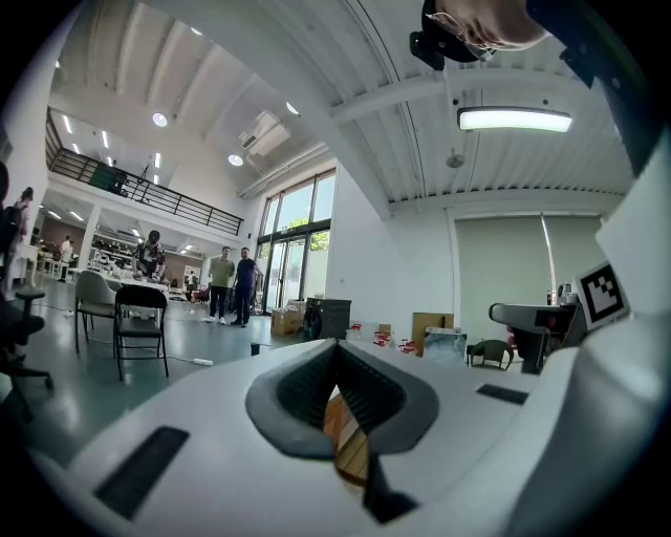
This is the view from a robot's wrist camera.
measured depth of the surface at <380, 276>:
267 centimetres
closer one (the surface at <424, 162>, the surface at <463, 275>):
the surface at <424, 162>
depth at the surface at <291, 248>:
446 centimetres
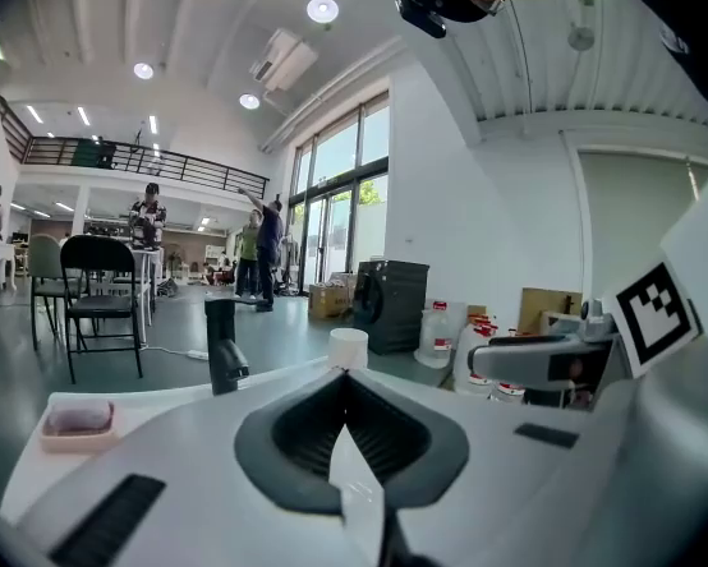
measured depth of the surface at <197, 245>:
630 centimetres
closer one (the surface at <368, 240>, the surface at <330, 247>):
the surface at <368, 240>
depth at the surface at <424, 204>:
228 centimetres
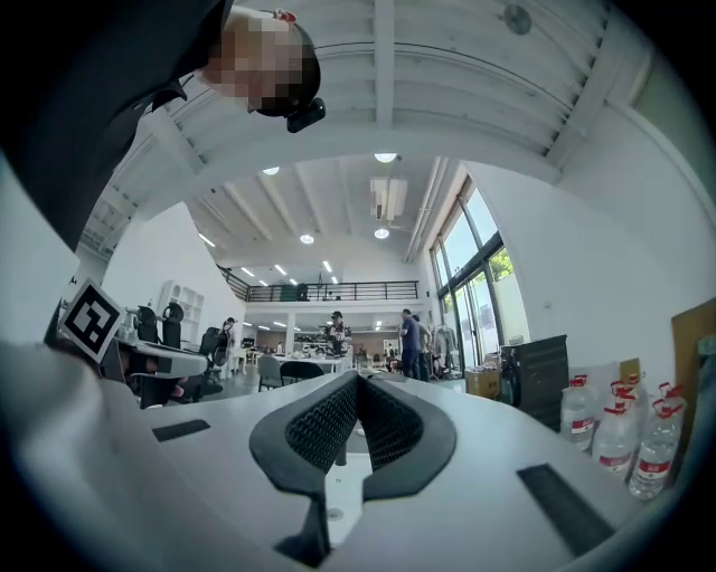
measured depth of the surface at <443, 232>:
481 centimetres
closer one (the surface at <491, 206>, the surface at <218, 245>):
the surface at <491, 206>
depth at the surface at <312, 206>:
555 centimetres
